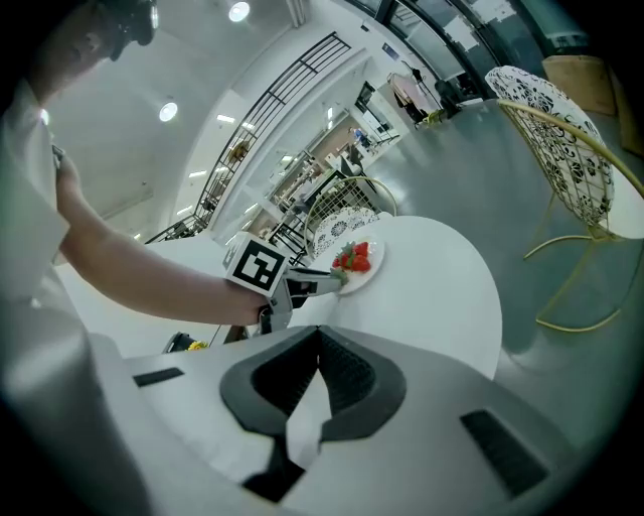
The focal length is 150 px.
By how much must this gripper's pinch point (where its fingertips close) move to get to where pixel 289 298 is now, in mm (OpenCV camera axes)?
(-39, 12, 106)

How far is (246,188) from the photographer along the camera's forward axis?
4266mm

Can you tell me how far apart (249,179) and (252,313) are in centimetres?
512.4

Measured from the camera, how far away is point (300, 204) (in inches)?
83.89

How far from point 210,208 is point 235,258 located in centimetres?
631.0

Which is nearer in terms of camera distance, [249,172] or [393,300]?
[393,300]

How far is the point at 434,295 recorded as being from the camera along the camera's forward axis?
154mm

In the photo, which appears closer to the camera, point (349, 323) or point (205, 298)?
point (205, 298)

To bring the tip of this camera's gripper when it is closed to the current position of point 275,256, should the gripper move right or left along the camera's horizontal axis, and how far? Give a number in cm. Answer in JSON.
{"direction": "left", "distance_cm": 5.3}

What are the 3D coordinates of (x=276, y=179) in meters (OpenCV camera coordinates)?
(-1.425, -2.353, 4.444)

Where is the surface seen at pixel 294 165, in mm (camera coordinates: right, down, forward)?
(-830, -2730, 4284)

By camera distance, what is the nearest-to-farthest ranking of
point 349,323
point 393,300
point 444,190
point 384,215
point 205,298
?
point 205,298
point 393,300
point 349,323
point 384,215
point 444,190

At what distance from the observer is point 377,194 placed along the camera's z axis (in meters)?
2.334

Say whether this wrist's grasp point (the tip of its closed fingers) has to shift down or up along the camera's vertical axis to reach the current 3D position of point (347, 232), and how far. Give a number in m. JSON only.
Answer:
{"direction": "up", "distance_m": 0.174}

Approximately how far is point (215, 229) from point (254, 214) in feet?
5.503

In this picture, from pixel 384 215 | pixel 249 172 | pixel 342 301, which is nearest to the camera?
pixel 342 301

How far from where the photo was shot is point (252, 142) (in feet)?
12.415

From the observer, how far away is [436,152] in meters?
1.724

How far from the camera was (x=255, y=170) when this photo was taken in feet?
13.264

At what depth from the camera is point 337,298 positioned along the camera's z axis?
289mm

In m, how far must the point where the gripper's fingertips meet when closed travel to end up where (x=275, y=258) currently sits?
0.111

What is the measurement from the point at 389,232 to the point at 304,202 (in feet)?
6.416

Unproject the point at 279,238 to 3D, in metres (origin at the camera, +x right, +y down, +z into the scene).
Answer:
(-0.901, -0.340, 3.190)

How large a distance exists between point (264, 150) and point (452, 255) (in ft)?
16.030

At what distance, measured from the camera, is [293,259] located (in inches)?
117.78

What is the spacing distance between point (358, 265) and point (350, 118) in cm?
661.4

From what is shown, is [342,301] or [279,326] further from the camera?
[342,301]
